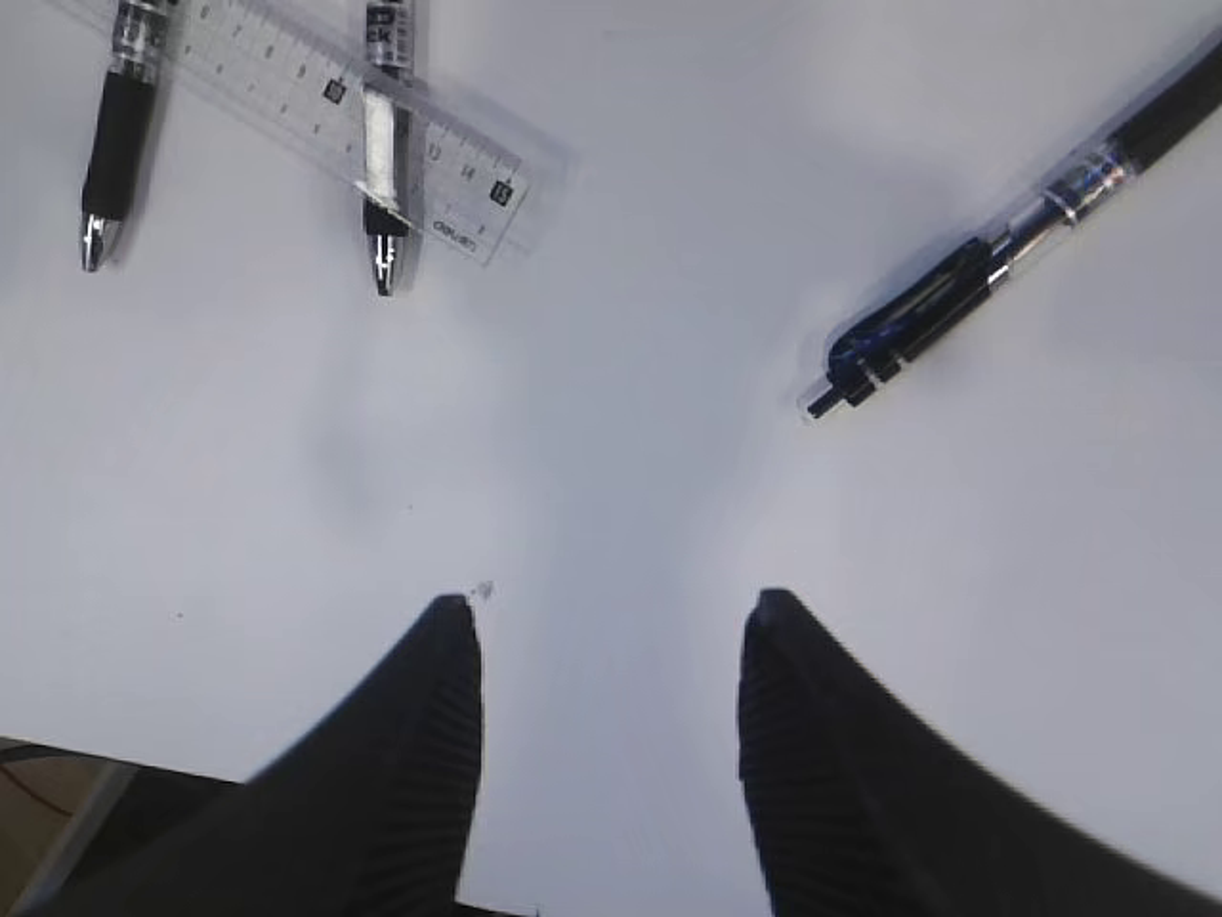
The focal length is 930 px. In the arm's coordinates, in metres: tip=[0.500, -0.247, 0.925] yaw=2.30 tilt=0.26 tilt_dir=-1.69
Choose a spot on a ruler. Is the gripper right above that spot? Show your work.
Ruler: at (256, 58)
Spot straight below the gripper: (682, 403)
Offset right in the image ≈ -0.110 m
Offset up in the image ≈ 0.087 m
Image right, in the arm's axes = (cos(yaw), sin(yaw)) = (cos(2.30), sin(2.30)) = (-0.666, 0.746)
Image up, in the arm's axes = (-sin(yaw), cos(yaw)) = (-0.746, -0.666)
Move = offset right * image right + offset up * image up = -0.110 * (-0.666, 0.746) + 0.087 * (-0.746, -0.666) = (0.008, -0.140) m
New position = tip + move = (0.500, -0.247) + (0.008, -0.140) = (0.508, -0.387) m
Distance to move = sqrt(0.008^2 + (-0.140)^2) = 0.140 m
Lined up (within 0.02 m)? 0.140 >= 0.02, so no
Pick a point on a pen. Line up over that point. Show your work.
Pen: at (125, 113)
Spot straight below the gripper: (682, 403)
Offset right in the image ≈ -0.148 m
Offset up in the image ≈ 0.075 m
Image right, in the arm's axes = (cos(yaw), sin(yaw)) = (cos(2.30), sin(2.30)) = (-0.666, 0.746)
Image up, in the arm's axes = (-sin(yaw), cos(yaw)) = (-0.746, -0.666)
Move = offset right * image right + offset up * image up = -0.148 * (-0.666, 0.746) + 0.075 * (-0.746, -0.666) = (0.043, -0.160) m
New position = tip + move = (0.500, -0.247) + (0.043, -0.160) = (0.543, -0.407) m
Distance to move = sqrt(0.043^2 + (-0.160)^2) = 0.166 m
Already lined up (within 0.02 m)? 0.166 >= 0.02, so no
